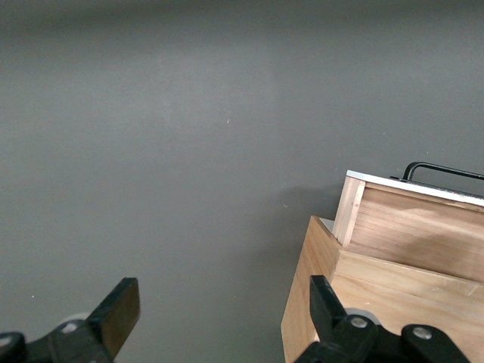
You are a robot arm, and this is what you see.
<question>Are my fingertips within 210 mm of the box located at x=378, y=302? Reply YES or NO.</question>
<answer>NO.</answer>
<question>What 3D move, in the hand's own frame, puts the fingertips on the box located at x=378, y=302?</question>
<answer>192 mm right, 118 mm down, 222 mm forward.</answer>
